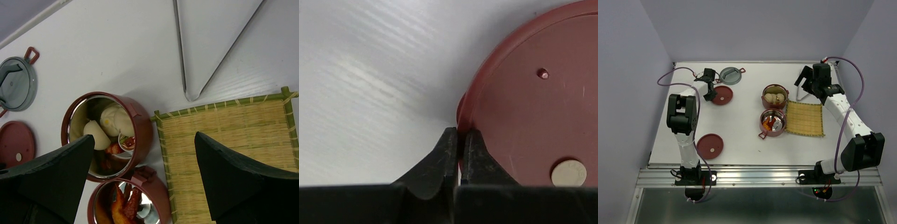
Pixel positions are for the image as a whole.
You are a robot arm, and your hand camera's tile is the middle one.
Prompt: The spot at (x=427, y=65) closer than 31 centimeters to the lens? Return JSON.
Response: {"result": true}

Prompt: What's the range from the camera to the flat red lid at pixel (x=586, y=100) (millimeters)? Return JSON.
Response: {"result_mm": 140}

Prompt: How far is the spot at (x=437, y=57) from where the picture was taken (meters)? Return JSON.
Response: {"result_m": 0.142}

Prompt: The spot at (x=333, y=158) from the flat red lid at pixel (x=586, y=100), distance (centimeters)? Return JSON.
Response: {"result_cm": 14.7}

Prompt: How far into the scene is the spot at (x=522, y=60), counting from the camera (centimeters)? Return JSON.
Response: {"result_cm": 13.3}

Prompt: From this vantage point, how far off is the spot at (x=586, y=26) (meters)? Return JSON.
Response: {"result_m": 0.126}

